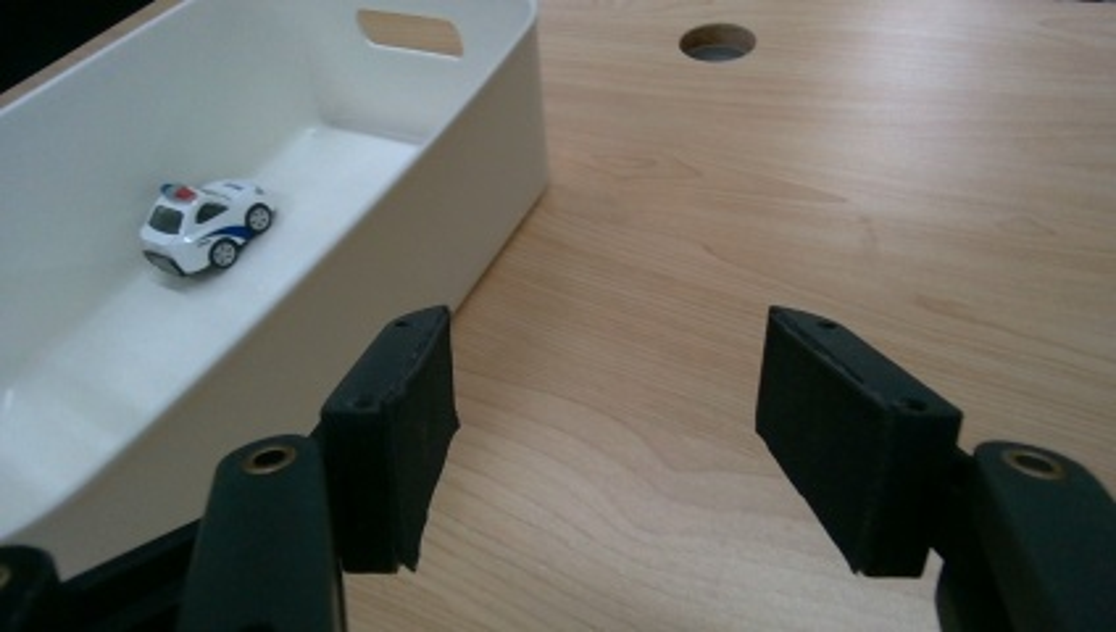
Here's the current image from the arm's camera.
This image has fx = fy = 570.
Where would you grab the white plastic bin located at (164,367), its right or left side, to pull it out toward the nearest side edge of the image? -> left
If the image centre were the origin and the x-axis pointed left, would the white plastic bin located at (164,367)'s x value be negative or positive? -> positive
